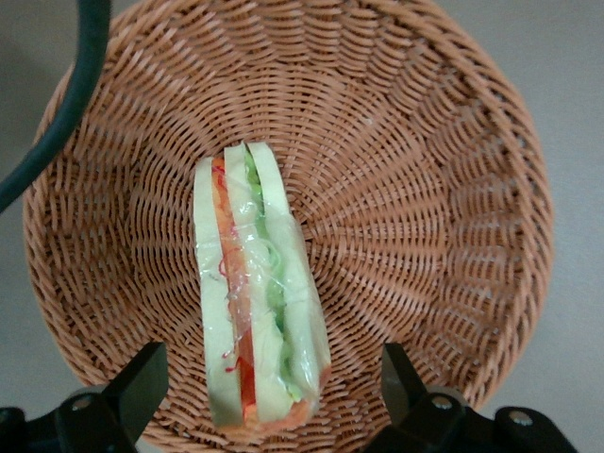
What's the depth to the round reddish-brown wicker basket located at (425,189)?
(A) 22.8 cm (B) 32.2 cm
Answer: (A)
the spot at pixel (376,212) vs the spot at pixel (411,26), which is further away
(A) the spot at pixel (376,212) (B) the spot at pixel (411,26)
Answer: (A)
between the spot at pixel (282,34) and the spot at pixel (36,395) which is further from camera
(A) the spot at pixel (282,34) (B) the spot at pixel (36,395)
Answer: (B)
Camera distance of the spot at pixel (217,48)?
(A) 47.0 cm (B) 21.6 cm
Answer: (B)
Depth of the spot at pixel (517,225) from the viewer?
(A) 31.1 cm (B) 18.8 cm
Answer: (B)
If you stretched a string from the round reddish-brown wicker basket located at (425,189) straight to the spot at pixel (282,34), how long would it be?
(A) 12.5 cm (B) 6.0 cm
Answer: (A)
